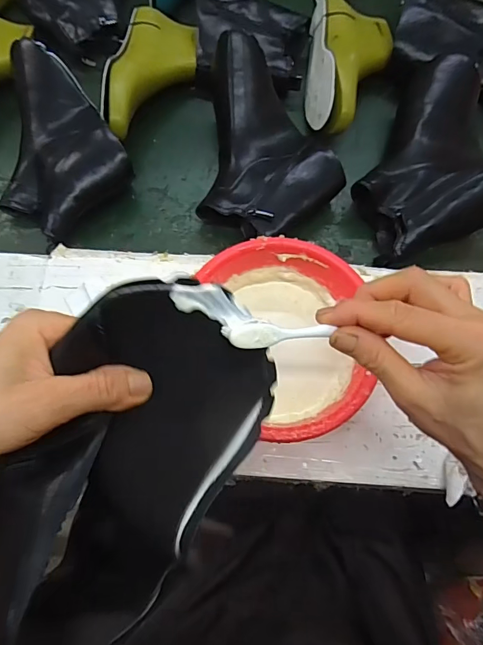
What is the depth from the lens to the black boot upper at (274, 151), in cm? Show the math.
Edges: (247, 35), (247, 238)
Actual size across the line of sight ≈ 25.9 cm
Size in the image = 238 - 35 = 203 px
Focal length ≈ 420 px
Distance = focal length × actual size / size in the image = 420 × 25.9 / 203 = 53.6 cm
